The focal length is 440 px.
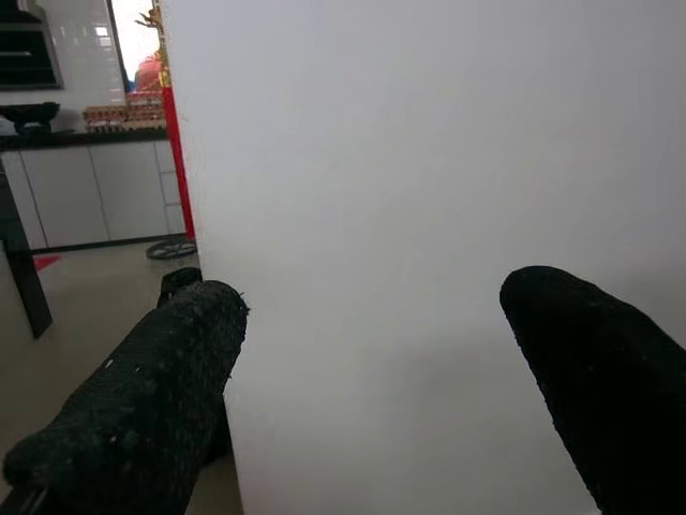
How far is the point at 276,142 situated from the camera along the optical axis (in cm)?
48.8

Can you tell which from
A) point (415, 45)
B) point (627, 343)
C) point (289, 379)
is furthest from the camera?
point (289, 379)

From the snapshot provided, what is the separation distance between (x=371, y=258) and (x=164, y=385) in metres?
0.505

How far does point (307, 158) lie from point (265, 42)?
0.127 metres

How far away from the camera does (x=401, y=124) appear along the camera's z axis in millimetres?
519

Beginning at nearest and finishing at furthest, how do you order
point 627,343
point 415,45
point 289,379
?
point 627,343, point 415,45, point 289,379

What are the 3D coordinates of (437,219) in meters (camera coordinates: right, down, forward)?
(0.119, -0.047, 0.573)

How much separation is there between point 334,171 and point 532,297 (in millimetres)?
441

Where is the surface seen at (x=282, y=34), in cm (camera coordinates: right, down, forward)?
(-6.7, -23.0, 45.4)

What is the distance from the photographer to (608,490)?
6.9 centimetres

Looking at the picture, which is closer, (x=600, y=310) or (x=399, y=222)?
(x=600, y=310)

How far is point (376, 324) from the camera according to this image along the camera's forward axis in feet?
1.982

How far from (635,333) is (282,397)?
1.929ft

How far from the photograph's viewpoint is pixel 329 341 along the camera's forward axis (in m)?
0.596

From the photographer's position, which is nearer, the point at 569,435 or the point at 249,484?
the point at 569,435

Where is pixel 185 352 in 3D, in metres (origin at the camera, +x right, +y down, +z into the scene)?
(-0.027, 0.016, 0.073)

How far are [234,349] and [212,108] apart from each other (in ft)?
1.377

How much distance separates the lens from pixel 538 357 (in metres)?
0.089

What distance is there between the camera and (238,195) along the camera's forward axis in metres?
0.497

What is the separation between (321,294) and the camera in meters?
0.567

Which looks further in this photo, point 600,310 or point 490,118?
point 490,118

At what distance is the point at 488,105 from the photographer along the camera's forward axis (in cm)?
54.0

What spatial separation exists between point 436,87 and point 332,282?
269mm
